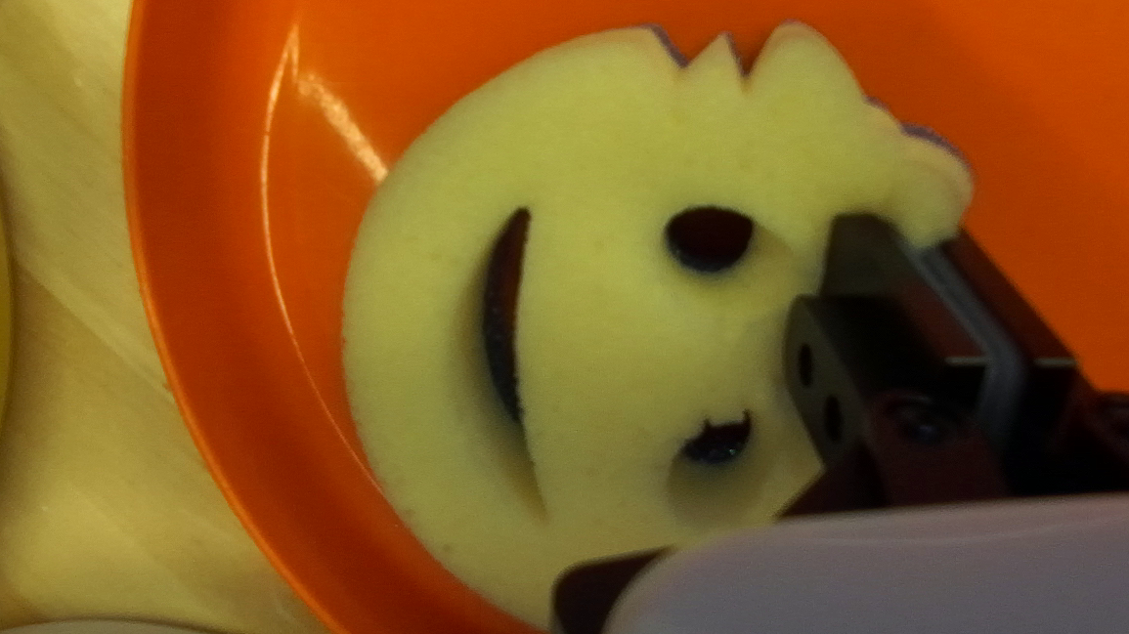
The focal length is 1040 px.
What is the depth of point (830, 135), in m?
0.150
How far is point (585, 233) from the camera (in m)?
0.164
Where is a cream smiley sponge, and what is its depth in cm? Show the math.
Location: (589, 247)
Opposite edges: (415, 532), (839, 55)
Size in the image = √((839 - 415)² + (532 - 55)²) = 638 px
True size ≈ 10.6 cm
Depth = focal length × true size / size in the image = 1040 × 10.6 / 638 = 17.3 cm
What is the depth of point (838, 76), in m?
0.149
